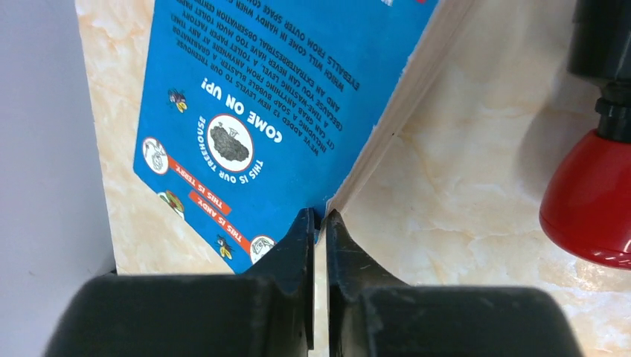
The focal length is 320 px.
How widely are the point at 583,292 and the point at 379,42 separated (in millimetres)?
128

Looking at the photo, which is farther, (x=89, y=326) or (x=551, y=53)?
(x=551, y=53)

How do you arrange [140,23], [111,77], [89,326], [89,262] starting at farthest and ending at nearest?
[89,262], [111,77], [140,23], [89,326]

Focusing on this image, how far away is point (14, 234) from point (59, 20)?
19.1 centimetres

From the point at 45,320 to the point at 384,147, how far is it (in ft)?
1.375

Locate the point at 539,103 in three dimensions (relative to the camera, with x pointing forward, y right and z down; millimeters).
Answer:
(114, 78, -27)

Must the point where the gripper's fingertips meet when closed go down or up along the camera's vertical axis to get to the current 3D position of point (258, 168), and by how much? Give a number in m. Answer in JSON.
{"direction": "up", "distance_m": 0.024}

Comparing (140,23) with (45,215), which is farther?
(45,215)

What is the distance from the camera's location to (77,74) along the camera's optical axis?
0.894 feet

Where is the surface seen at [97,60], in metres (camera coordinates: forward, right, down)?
(0.220, -0.155, -0.082)

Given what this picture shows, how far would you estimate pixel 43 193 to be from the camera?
292 millimetres

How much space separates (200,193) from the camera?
19.1 cm

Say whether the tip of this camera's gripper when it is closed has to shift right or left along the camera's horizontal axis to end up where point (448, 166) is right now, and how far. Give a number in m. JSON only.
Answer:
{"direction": "right", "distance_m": 0.054}

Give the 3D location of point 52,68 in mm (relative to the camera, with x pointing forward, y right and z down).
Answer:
(258, -218, -89)

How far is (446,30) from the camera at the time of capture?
11.2 centimetres

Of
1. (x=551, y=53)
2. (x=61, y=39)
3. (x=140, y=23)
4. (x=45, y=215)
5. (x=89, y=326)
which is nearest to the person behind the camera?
(x=89, y=326)

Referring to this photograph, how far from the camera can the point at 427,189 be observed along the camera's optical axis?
0.144 meters

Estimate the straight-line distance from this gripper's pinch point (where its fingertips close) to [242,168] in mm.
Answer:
48

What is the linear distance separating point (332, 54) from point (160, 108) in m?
0.118

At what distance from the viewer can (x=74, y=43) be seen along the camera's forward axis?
0.262m

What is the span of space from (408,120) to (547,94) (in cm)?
4.9

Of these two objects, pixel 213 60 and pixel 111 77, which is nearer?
pixel 213 60

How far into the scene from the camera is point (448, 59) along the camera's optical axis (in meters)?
0.122

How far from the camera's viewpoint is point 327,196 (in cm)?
13.8

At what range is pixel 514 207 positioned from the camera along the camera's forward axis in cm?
13.0

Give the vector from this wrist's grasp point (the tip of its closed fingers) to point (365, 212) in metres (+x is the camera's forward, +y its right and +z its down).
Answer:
(0.014, 0.023, -0.002)

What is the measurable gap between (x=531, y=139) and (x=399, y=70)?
0.057 meters
